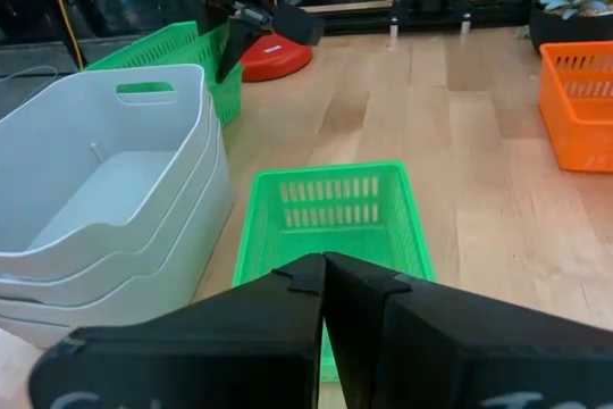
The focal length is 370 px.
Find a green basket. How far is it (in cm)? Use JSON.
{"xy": [339, 209], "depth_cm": 31.0}
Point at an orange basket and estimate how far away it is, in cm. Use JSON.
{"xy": [595, 73], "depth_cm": 38.6}
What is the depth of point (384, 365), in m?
0.066
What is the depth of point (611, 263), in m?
0.259
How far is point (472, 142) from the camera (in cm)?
39.0
